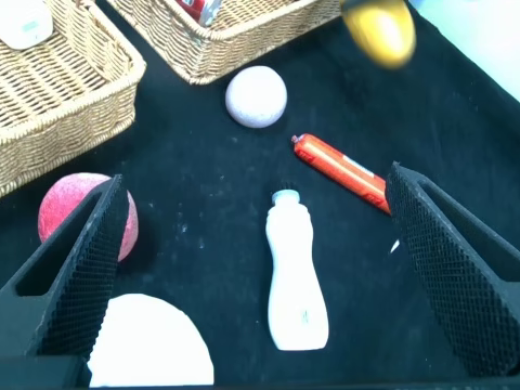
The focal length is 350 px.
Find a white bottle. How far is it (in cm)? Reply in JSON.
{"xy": [298, 321], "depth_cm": 26.6}
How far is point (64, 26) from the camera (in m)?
0.337
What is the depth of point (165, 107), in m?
0.363
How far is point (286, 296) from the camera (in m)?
0.276
